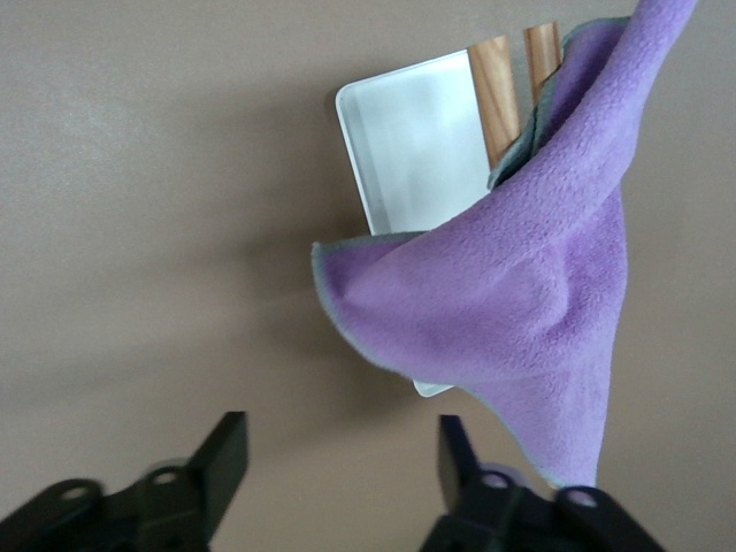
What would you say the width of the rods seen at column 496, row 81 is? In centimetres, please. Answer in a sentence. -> The rods seen at column 496, row 81 is roughly 1.4 centimetres across.
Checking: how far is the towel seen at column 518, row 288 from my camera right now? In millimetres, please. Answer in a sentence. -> The z-distance from the camera to the towel seen at column 518, row 288 is 195 millimetres.
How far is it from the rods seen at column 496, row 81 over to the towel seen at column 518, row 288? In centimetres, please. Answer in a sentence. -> The segment joining the rods seen at column 496, row 81 and the towel seen at column 518, row 288 has a length of 8.5 centimetres.
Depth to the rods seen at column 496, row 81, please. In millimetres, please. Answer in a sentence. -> Looking through the camera, the rods seen at column 496, row 81 is about 170 millimetres away.
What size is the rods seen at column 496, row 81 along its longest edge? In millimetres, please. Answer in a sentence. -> Measured end to end, the rods seen at column 496, row 81 is approximately 41 millimetres.
